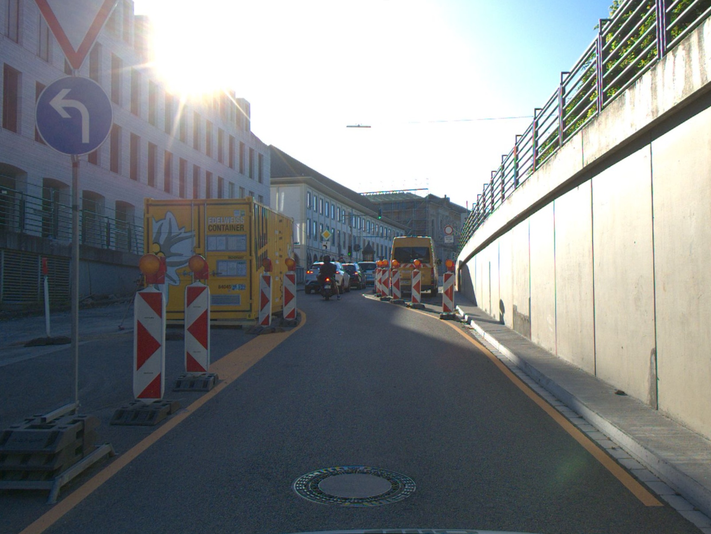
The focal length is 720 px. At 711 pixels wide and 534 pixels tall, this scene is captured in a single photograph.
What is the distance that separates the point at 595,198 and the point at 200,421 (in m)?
5.38

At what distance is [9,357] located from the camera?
465 inches

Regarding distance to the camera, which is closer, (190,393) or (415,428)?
(415,428)

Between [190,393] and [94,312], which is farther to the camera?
[94,312]

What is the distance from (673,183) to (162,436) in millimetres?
5066

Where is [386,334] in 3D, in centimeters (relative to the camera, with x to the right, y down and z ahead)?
(66, 136, 1519)

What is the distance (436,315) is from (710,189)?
48.0ft

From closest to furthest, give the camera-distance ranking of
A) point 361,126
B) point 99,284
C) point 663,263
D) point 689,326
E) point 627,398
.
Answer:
point 689,326 → point 663,263 → point 627,398 → point 99,284 → point 361,126

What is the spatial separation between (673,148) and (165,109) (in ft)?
145

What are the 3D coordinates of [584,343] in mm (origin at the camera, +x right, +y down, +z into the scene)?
(3026, 959, 9378)

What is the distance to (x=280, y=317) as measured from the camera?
18968 millimetres

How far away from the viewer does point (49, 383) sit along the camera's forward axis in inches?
356

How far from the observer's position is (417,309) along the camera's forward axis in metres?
23.4

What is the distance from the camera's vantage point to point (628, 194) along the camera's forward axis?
766cm

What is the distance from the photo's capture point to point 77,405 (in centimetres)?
728

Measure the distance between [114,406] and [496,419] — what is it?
3985 millimetres

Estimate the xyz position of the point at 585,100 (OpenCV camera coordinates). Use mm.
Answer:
(3065, -2102, 9422)

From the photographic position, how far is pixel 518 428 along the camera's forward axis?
6630mm

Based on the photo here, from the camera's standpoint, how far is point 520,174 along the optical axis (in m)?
14.5

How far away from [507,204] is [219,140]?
150ft

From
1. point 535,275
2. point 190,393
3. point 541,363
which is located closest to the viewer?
point 190,393

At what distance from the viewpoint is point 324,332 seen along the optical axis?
51.0 ft

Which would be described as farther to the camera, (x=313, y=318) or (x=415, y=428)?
(x=313, y=318)
